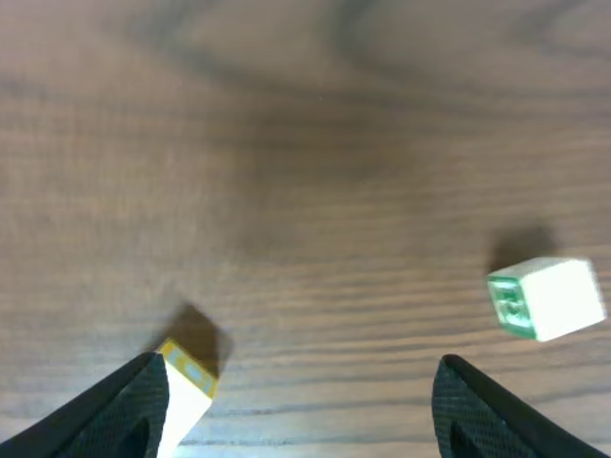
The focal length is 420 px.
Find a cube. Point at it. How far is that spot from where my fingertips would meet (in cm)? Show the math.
Where the fingertips would meet: at (293, 375), depth ≈ 9.5 cm
Cube: at (544, 290), depth ≈ 18.2 cm
Forward = object depth - fingertip depth = 18.2 - 9.5 = 8.7 cm
Right of the fingertips ≈ 11.0 cm
Down from the fingertips ≈ -0.7 cm
Distance = sqrt(forward^2 + right^2 + down^2) = sqrt(8.7^2 + 11.0^2 + (-0.7)^2) = 14.0 cm
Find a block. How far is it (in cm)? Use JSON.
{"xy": [194, 383], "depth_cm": 16.6}
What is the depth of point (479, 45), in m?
0.22
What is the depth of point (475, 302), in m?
0.21
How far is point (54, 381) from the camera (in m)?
0.18
